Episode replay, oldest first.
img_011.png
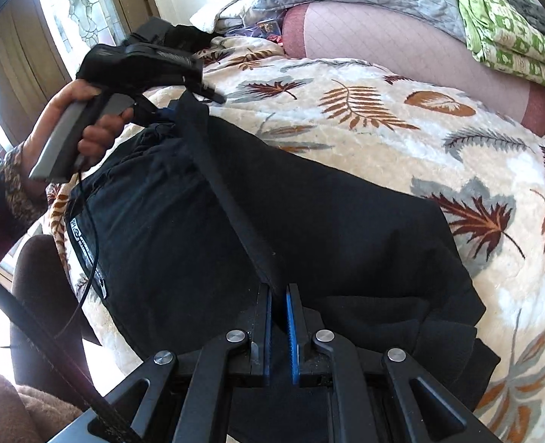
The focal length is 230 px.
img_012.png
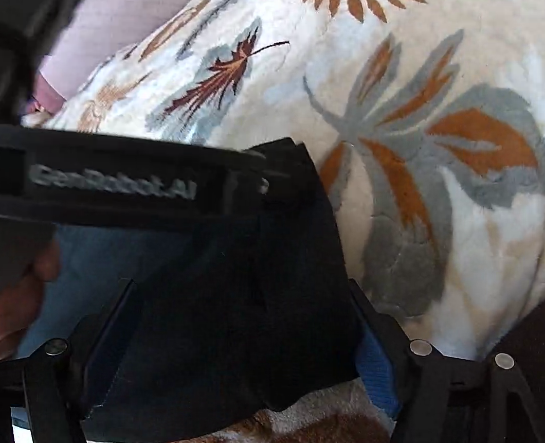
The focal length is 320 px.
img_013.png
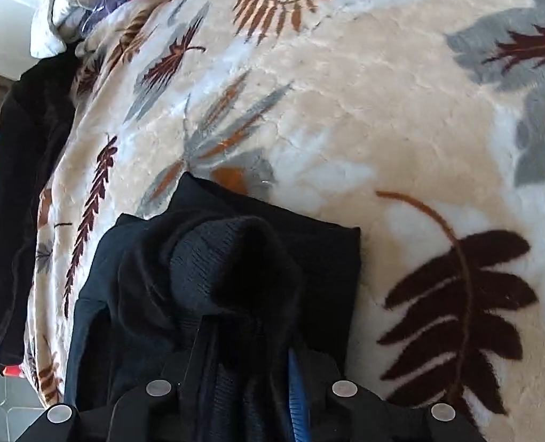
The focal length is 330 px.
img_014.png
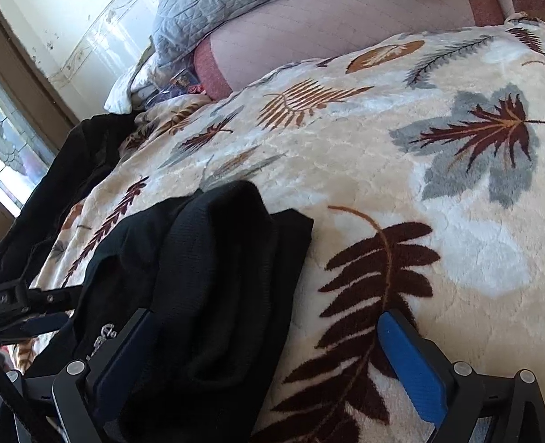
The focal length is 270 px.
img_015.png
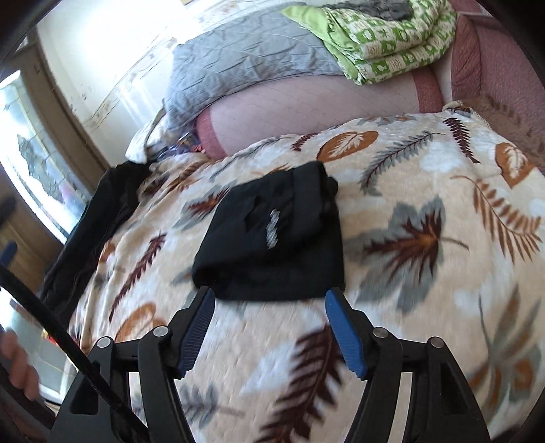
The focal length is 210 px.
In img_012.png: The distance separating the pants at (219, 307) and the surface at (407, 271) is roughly 8.1 centimeters.
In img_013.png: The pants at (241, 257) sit 11.5 centimeters from the camera.
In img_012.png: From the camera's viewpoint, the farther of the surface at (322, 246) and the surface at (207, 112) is the surface at (207, 112).
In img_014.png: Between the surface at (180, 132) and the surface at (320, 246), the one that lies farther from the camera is the surface at (180, 132).
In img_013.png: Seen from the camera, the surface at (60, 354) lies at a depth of 30.6 centimeters.
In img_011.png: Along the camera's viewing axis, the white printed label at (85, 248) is 21.6 centimeters out.
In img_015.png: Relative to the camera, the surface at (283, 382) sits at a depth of 15.9 centimeters.
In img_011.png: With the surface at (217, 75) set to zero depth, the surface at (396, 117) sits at -17.3 centimeters.
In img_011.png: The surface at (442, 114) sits 28.1 centimeters from the camera.
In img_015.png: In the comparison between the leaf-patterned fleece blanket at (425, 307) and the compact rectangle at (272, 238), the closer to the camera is the leaf-patterned fleece blanket.
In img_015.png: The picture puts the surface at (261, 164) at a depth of 46.2 centimeters.
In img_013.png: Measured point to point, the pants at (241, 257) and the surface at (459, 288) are 8.1 centimeters apart.
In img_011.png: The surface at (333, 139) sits 26.7 centimeters from the camera.
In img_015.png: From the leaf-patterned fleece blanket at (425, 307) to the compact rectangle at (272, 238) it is 17.5 centimeters.
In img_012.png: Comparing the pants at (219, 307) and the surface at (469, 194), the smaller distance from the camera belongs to the surface at (469, 194).
